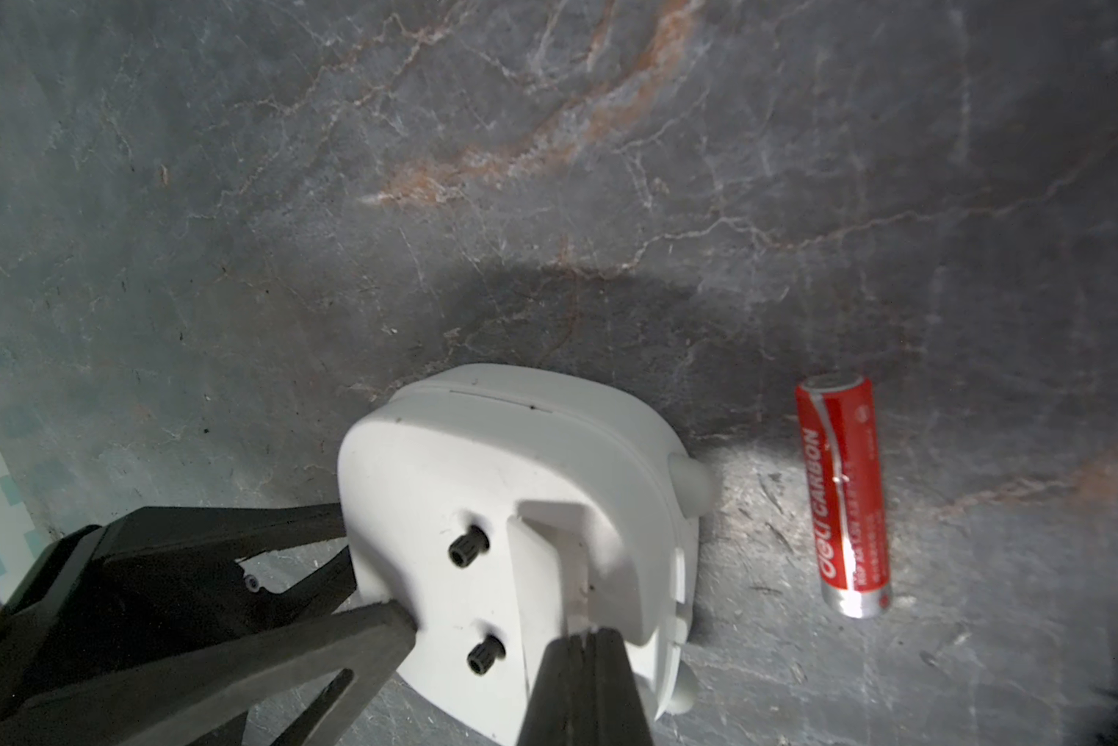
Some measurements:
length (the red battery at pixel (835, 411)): 4.9 cm.
